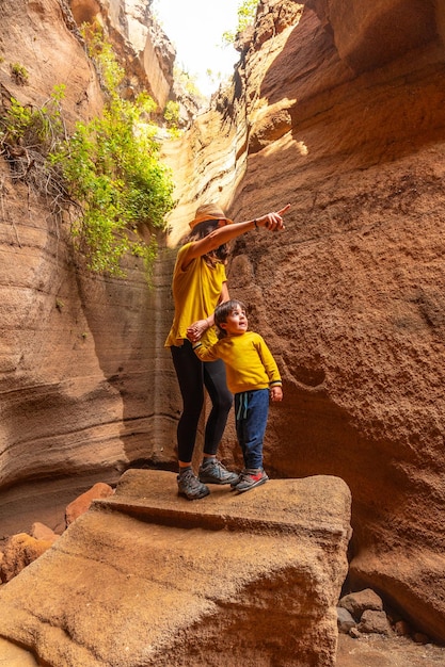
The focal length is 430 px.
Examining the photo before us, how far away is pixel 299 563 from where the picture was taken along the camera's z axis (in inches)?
74.7

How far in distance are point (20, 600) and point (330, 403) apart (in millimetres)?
2318

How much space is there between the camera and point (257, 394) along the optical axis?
2.49 m

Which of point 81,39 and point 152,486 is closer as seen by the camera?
point 152,486

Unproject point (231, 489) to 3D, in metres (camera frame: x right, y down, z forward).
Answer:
(0.05, 0.94, 2.57)

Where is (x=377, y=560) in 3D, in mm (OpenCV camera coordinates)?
(1045, 1538, 2902)

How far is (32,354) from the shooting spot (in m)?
4.09

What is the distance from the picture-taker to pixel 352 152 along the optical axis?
3.69m

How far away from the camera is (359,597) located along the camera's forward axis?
2854 millimetres

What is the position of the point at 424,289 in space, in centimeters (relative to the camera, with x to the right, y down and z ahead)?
(140, -31, 298)

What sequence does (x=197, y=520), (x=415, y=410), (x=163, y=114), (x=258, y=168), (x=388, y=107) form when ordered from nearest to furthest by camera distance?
1. (x=197, y=520)
2. (x=415, y=410)
3. (x=388, y=107)
4. (x=258, y=168)
5. (x=163, y=114)

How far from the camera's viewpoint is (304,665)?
197 cm

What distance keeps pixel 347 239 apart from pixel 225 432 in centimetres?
197

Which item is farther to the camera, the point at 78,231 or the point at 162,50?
the point at 162,50

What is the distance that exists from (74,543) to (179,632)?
1120 mm

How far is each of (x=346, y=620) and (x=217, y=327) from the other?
203cm

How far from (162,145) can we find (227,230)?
5671 millimetres

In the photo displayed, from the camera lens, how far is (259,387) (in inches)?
98.1

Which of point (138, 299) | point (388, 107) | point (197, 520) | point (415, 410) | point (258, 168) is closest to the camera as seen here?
point (197, 520)

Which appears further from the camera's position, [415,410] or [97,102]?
[97,102]

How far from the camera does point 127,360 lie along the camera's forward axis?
17.3 feet

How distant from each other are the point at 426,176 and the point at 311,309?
128cm

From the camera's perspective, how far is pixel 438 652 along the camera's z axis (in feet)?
8.12
